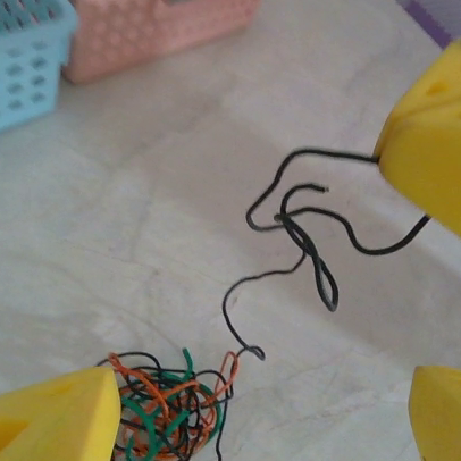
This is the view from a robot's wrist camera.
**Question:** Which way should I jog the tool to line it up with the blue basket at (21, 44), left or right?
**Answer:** Left

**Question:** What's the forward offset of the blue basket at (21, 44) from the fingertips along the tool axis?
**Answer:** 0.171 m

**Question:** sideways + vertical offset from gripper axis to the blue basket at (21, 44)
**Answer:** 0.121 m left, then 0.055 m up

